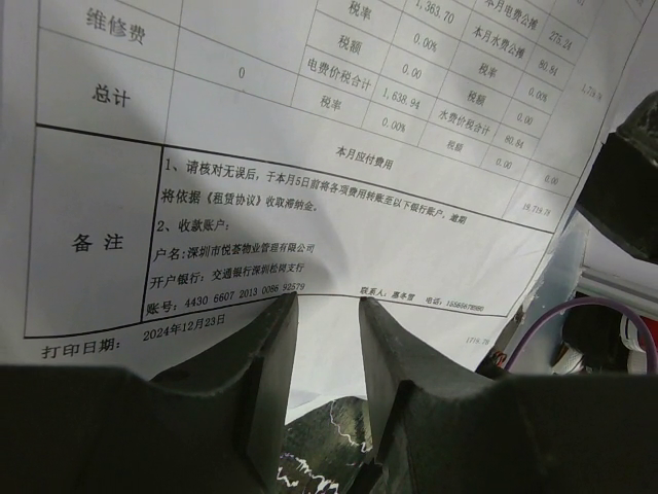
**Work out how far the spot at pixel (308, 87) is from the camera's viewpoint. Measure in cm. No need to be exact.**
Around 12 centimeters.

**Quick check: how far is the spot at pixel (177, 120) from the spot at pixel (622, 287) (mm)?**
The distance is about 658 millimeters.

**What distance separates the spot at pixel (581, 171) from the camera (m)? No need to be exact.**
0.18 meters from the camera.

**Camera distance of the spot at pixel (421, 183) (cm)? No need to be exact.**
Looks like 16 centimeters.

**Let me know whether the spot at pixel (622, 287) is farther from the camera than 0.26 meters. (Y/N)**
Y

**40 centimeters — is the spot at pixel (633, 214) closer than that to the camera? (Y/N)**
Y

